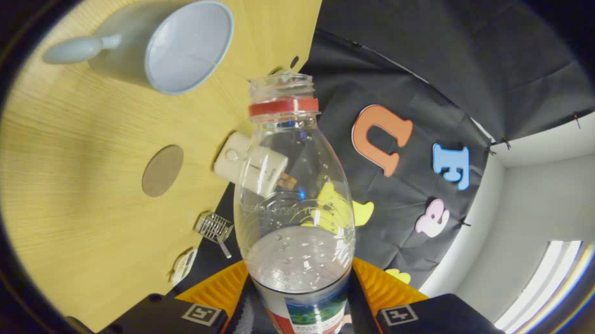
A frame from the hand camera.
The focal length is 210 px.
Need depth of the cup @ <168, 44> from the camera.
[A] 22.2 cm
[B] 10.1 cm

B

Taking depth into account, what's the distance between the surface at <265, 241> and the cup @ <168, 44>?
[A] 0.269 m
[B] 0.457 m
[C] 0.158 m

C

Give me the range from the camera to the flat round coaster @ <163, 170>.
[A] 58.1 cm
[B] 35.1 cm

B

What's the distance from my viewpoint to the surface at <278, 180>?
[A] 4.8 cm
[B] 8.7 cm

B

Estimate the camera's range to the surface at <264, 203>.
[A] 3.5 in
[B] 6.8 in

A

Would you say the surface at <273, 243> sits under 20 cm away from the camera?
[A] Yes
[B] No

A

